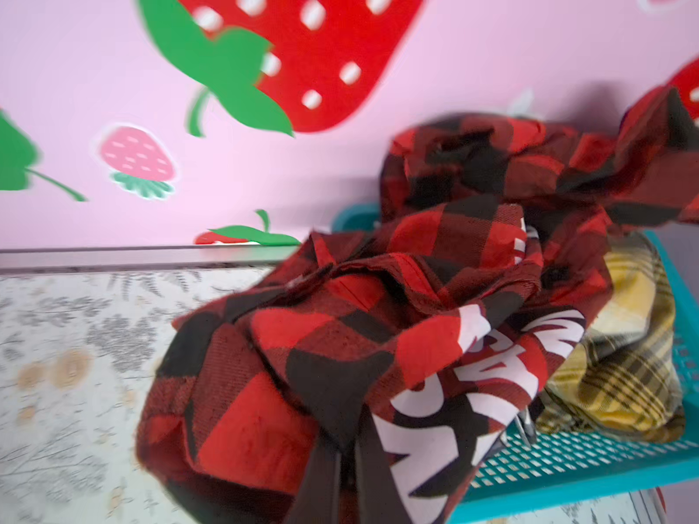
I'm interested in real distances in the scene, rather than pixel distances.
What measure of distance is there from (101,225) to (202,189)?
159mm

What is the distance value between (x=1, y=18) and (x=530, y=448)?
50.2cm

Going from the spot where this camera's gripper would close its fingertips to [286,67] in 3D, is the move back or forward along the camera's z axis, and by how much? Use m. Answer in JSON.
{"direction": "forward", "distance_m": 0.115}

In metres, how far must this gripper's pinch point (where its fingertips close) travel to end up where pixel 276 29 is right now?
0.217

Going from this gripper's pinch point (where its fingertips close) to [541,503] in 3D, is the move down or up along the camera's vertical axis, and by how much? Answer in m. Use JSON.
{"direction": "down", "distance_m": 0.123}

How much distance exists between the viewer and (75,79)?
0.701 ft

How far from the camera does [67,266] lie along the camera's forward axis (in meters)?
0.386

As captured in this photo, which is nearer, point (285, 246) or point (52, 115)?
point (52, 115)

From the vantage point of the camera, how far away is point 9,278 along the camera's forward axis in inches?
14.82

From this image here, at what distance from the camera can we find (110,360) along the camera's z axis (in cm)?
34.6

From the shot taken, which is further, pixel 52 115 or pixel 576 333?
pixel 52 115

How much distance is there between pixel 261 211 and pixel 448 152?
0.222m

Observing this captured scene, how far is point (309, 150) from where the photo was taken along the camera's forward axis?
0.911 feet

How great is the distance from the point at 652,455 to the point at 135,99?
1.667 feet

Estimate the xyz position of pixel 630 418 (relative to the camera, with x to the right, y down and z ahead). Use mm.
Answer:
(251, 131, 266)

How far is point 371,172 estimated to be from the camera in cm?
30.4

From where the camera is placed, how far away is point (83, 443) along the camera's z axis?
0.313 metres

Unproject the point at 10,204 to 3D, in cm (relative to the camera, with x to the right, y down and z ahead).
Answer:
(-37.9, -6.0, 32.5)

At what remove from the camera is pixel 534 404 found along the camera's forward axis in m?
0.311

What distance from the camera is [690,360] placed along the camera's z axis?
0.289m

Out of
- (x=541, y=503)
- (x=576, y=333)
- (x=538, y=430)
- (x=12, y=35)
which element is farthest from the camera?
(x=538, y=430)

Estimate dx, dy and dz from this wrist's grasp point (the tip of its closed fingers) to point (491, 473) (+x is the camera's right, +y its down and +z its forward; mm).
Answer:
(122, 119, 157)

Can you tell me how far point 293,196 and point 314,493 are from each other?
30.5 centimetres

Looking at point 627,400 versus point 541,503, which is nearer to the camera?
point 541,503

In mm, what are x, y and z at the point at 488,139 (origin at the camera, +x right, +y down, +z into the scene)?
(115, -95, 242)

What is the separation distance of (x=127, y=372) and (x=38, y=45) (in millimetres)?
300

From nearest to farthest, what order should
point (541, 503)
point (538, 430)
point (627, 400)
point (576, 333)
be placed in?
1. point (576, 333)
2. point (541, 503)
3. point (627, 400)
4. point (538, 430)
